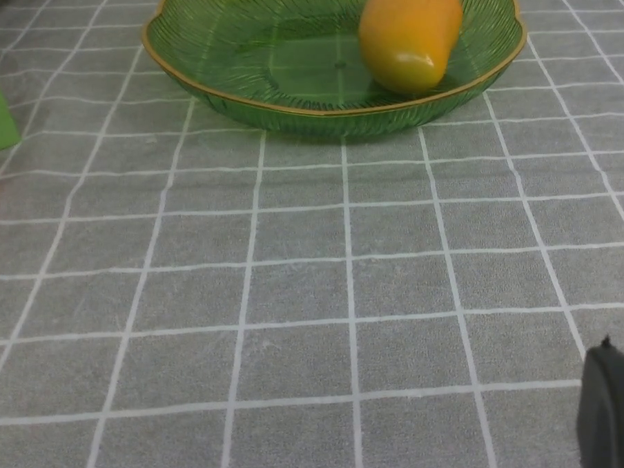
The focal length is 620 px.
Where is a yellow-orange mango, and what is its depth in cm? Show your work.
Pixel: (412, 15)
Endpoints: (358, 38), (457, 38)
Span in pixels = 457 - 358 = 99 px
Physical span ~ 6.6 cm
Distance = focal length * physical span / span in pixels = 620 * 6.6 / 99 = 41.3 cm
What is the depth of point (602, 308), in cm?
27.7
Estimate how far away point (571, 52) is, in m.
0.456
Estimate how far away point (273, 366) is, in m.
0.254
